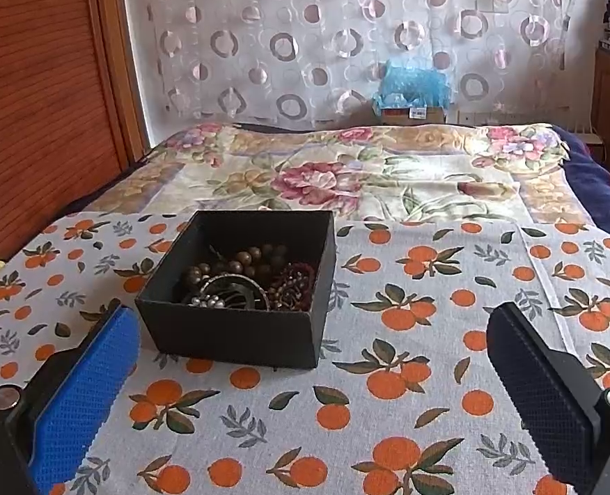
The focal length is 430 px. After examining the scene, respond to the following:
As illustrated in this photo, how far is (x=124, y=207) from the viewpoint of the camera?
1.056 metres

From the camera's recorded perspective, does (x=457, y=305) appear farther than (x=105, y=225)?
No

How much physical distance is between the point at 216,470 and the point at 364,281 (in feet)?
0.673

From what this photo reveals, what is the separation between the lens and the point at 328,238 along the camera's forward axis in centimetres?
33.9

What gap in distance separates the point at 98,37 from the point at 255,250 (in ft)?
4.003

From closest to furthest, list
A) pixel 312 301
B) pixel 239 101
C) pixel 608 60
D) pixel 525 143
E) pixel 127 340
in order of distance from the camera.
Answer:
1. pixel 127 340
2. pixel 312 301
3. pixel 525 143
4. pixel 608 60
5. pixel 239 101

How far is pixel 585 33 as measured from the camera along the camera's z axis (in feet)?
5.240

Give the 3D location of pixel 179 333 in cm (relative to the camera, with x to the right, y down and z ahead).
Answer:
(-9.1, 6.5, 30.1)

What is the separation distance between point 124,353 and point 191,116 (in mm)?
2396

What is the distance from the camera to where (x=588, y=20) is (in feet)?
5.117

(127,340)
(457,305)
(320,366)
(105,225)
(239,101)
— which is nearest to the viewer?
(127,340)

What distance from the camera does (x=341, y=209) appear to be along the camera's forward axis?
105.0 centimetres

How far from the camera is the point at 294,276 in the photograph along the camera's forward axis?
1.185 ft

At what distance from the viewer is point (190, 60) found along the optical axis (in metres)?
2.119

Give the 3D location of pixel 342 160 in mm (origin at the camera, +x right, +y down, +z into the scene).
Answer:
(116, -269, 1312)

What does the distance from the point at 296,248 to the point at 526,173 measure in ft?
3.278

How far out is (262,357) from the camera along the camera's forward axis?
0.300 metres

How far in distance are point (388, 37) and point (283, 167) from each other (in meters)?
1.072

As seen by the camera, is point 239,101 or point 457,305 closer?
point 457,305

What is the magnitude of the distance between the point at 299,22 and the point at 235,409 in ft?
6.656

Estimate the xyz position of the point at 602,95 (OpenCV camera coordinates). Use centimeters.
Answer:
(149.2, -70.4, 166.4)

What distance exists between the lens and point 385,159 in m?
1.287

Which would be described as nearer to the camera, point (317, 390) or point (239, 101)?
point (317, 390)
